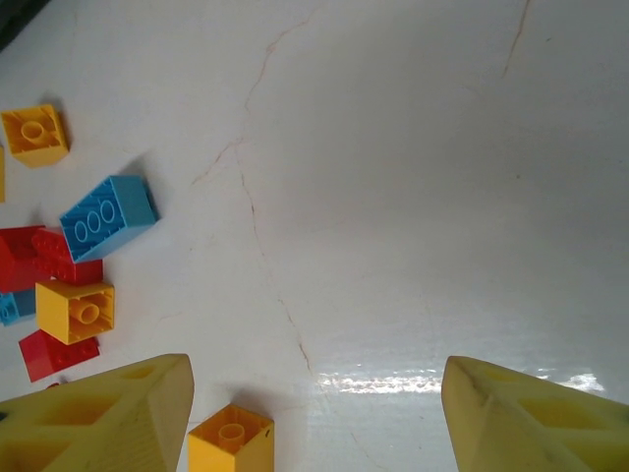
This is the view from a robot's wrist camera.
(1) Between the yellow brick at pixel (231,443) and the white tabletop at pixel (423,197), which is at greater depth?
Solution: The yellow brick is farther.
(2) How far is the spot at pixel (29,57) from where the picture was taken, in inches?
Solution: Roughly 11.2 in.
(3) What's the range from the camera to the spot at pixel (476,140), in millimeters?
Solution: Depth: 139 mm.
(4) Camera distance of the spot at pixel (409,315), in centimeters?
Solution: Roughly 15.9 cm from the viewpoint.
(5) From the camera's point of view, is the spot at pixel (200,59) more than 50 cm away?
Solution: No
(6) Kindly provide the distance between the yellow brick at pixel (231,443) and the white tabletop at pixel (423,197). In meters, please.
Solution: Just about 0.146 m.
